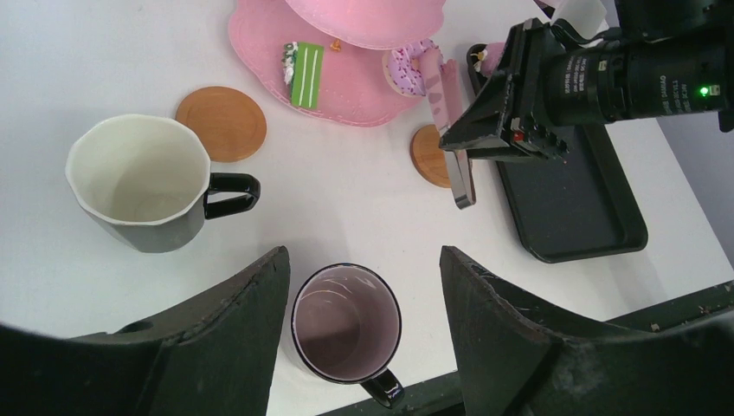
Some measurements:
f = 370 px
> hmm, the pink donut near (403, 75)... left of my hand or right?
right
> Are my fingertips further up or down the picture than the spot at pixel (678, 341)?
up
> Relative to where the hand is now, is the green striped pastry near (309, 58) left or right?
left
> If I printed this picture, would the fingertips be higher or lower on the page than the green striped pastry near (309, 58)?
lower
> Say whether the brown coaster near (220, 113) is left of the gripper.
yep
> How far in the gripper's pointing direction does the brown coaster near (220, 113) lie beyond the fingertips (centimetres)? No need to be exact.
about 25 cm
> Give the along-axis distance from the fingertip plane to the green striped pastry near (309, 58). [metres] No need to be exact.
about 0.31 m
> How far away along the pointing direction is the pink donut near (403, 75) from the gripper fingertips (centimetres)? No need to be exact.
about 28 cm
